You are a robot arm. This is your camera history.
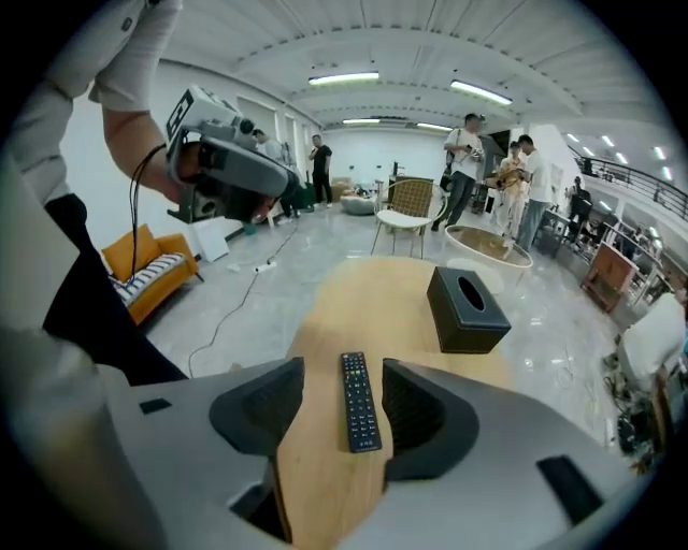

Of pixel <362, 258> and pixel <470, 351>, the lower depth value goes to pixel <470, 351>.
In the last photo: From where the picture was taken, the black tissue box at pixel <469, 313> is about 11 inches away.
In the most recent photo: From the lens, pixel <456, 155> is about 65 inches away.
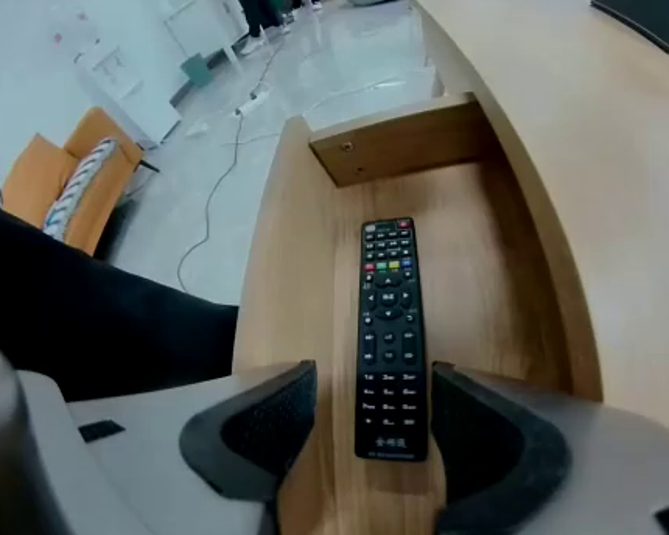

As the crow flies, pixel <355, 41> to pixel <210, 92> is 46 inches.
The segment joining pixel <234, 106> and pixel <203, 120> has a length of 10 inches.
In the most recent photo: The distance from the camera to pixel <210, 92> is 58 inches.
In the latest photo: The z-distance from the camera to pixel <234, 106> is 46 inches.
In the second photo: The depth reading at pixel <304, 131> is 7 inches.
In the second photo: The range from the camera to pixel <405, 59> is 36 inches.
